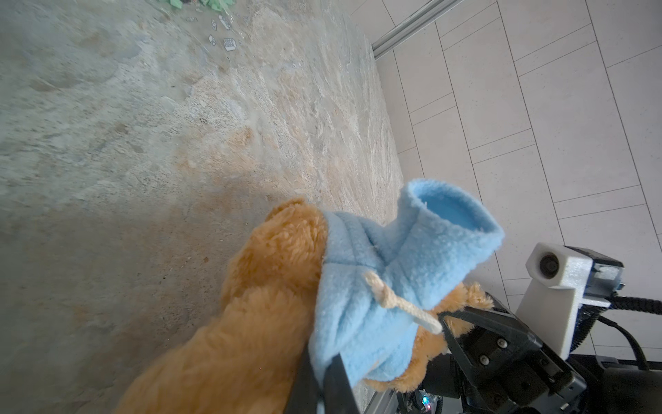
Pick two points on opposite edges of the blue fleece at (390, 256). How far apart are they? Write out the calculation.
Physical span ≈ 8.0 cm
Opposite edges: (311, 362), (446, 183)
Apparent span = √((446 - 311)² + (362 - 183)²) = 224 px
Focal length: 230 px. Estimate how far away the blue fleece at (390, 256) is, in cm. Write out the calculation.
Depth = focal length · physical span / apparent span = 230 · 8.0 / 224 = 8.2 cm
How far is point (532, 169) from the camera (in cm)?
56.6
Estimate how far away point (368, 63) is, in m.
0.631
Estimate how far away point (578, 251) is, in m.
0.195
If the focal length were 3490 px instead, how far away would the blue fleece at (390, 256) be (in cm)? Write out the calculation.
Depth = focal length · physical span / apparent span = 3490 · 8.0 / 224 = 124.6 cm
